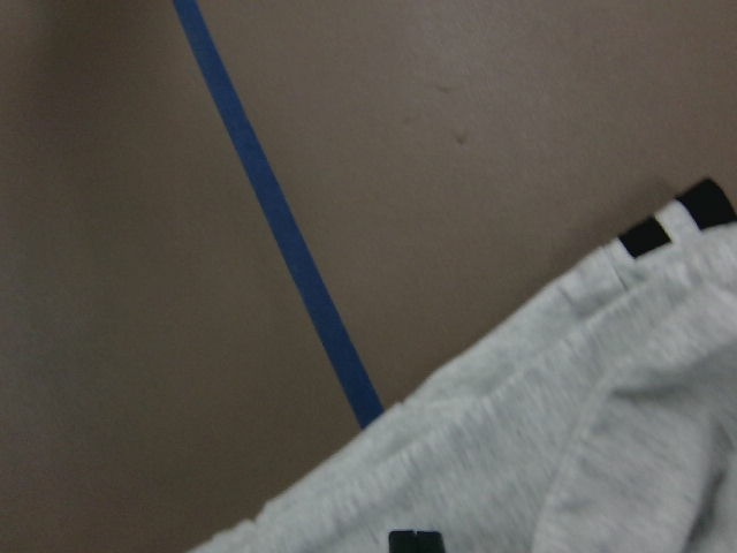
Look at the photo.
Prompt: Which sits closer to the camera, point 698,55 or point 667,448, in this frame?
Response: point 667,448

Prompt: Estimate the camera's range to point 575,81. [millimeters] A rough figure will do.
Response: approx. 193 millimetres

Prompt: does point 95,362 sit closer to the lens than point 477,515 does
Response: no

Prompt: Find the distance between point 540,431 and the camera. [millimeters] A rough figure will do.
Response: approx. 155 millimetres

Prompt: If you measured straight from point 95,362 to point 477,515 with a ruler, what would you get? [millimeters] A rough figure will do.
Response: approx. 155 millimetres

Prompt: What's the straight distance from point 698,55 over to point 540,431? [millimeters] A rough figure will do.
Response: approx. 143 millimetres

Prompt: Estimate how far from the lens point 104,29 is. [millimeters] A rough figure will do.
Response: approx. 244 millimetres

